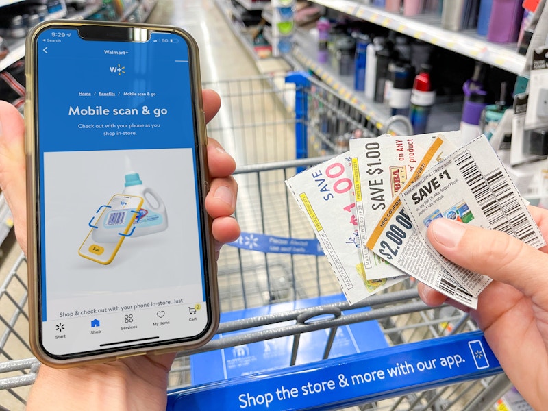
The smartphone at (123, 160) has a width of 3.6 inches.
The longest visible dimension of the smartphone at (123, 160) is 6.6 inches.
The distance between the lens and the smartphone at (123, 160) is 10.2 inches.
